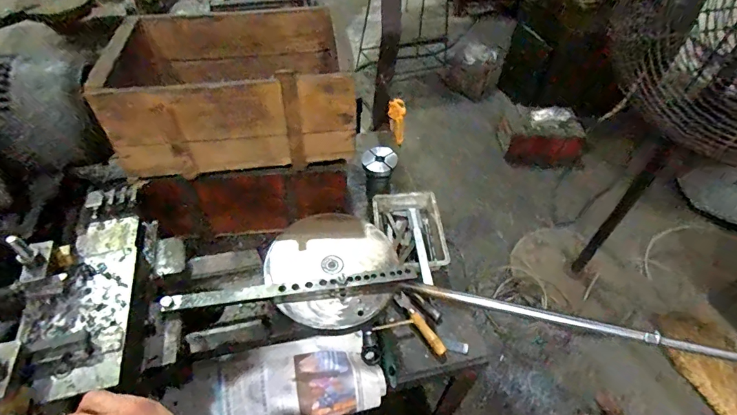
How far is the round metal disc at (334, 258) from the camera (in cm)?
58.7
